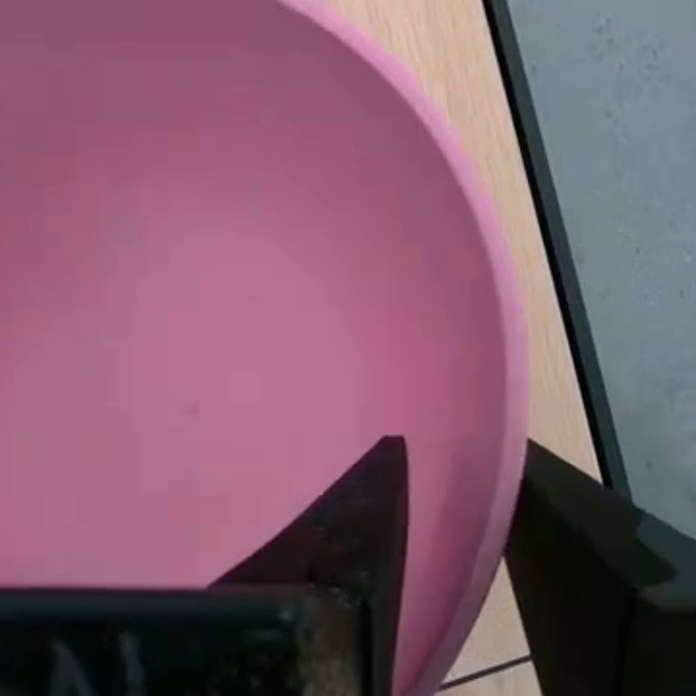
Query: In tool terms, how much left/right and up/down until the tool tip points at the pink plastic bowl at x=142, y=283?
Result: left by 6.9 centimeters / up by 1.9 centimeters
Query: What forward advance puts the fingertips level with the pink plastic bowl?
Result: roughly 5.0 centimeters
